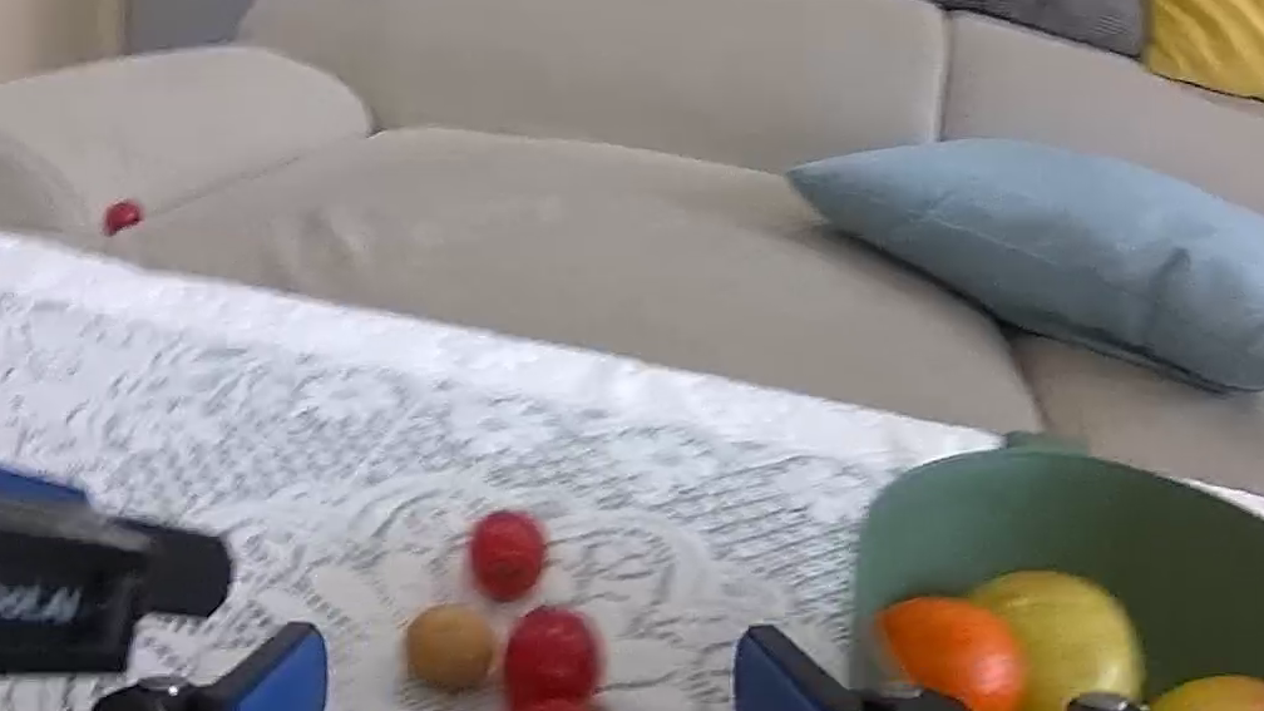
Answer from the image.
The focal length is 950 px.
Looking at the tan fruit at (447, 646), how wide is it (centimetres)? Just the number.
Answer:
2.7
Find the distance between the bowl at (1213, 583) and the tan fruit at (447, 646). (in centimetres) Just the number.
Answer:
25.1
What's the camera's distance to the tan fruit at (447, 646) (centimetres)? Just the number.
Answer:
26.8
